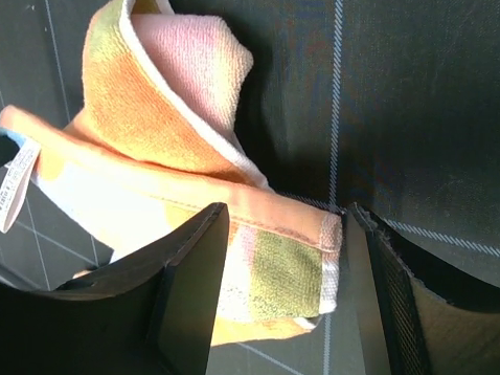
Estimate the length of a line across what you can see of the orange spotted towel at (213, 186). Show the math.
Real span ~ 14.7 cm
Opposite edges: (83, 58), (335, 306)
Span in the image = sqrt((335 - 83)**2 + (306 - 58)**2) = 354 px
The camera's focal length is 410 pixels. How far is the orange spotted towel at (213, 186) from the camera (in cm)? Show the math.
Distance = focal length * real span / span in the image = 410 * 14.7 / 354 = 17.0 cm
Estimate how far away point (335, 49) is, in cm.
16.0
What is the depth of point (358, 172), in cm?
17.0
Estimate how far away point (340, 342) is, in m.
0.204
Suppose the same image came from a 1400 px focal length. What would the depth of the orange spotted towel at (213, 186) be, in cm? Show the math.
Distance = focal length * real span / span in the image = 1400 * 14.7 / 354 = 58.1 cm
